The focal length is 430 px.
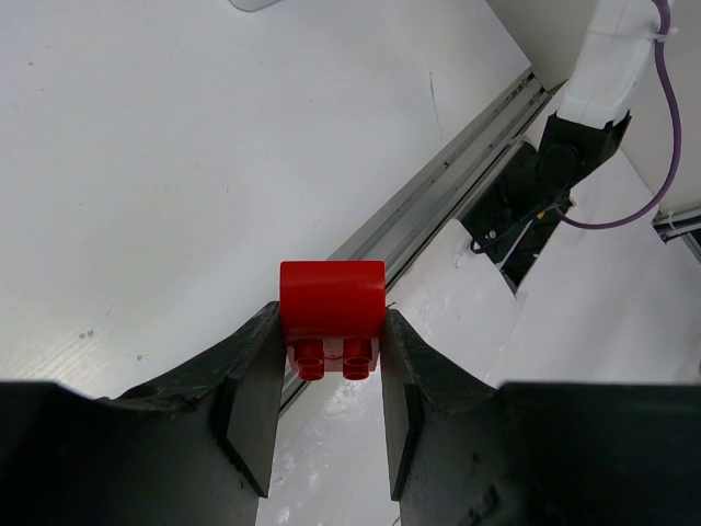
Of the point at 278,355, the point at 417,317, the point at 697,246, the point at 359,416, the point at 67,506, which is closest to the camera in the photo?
the point at 67,506

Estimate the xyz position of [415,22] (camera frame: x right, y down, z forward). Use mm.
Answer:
(87, -326, 570)

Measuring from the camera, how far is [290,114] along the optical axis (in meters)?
0.442

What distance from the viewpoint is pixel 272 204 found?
1.340 ft

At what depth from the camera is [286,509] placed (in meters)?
0.341

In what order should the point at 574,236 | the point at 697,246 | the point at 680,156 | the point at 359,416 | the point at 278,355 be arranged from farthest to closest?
1. the point at 697,246
2. the point at 680,156
3. the point at 574,236
4. the point at 359,416
5. the point at 278,355

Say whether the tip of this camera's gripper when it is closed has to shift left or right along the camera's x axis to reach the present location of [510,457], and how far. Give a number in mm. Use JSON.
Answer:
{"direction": "right", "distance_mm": 20}

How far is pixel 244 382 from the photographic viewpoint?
0.087 metres

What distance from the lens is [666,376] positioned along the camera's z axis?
64.1 cm

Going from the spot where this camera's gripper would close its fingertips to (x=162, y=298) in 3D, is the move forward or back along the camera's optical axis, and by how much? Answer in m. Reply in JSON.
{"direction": "forward", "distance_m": 0.194}

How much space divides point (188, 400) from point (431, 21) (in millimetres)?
647

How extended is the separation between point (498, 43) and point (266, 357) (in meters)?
0.698

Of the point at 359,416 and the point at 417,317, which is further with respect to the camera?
the point at 417,317

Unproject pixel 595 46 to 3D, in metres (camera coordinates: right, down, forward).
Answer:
(0.223, -0.201, 0.388)

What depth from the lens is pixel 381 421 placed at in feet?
1.312

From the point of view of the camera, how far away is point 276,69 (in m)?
0.448

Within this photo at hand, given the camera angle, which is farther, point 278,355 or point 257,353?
point 278,355

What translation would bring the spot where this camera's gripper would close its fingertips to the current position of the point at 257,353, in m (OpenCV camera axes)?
(-0.015, 0.003, -0.051)

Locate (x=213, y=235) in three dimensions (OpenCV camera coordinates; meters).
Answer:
(-0.120, -0.028, 0.375)

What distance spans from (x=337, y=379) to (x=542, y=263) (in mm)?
340

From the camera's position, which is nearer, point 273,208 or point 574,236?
point 273,208

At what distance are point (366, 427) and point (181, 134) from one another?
12.33 inches

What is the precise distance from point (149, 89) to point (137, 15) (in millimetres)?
75

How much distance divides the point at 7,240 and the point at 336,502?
32.6 centimetres

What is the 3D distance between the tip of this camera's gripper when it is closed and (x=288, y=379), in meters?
0.250

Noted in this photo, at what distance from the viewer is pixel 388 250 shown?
1.536 ft

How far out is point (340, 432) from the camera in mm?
378
